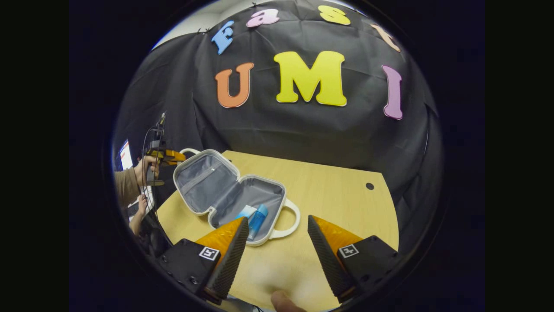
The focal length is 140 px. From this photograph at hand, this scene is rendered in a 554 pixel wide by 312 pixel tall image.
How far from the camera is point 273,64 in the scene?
0.573m

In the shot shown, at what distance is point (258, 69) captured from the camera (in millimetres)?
621

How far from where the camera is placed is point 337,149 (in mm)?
697

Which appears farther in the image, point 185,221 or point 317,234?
point 185,221

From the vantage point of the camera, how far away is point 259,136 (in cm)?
85.6

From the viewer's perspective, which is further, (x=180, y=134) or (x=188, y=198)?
(x=180, y=134)

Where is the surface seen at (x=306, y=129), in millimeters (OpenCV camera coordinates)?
(152, -176, 698)

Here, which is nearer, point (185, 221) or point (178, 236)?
point (178, 236)

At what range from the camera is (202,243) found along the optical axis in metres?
0.079

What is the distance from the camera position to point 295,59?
50.3 cm

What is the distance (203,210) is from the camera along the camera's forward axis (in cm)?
40.9

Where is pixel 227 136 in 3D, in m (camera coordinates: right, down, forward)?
(-0.390, -0.198, 0.983)

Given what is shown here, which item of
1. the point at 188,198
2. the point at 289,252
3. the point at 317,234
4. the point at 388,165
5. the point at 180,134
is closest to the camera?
the point at 317,234

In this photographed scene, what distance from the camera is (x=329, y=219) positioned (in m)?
0.440

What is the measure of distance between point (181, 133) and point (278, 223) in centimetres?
108.5

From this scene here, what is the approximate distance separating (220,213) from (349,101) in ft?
2.557

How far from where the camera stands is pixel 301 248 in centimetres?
33.8

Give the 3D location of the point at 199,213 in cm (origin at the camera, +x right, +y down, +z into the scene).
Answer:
(-27.2, 21.3, 37.8)

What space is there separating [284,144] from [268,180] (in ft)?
1.113

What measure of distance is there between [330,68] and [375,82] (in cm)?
23.8

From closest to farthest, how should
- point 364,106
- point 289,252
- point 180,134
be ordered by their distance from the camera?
point 289,252
point 364,106
point 180,134

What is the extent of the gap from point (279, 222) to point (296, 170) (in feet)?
1.237

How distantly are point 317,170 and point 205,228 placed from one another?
64.0 centimetres
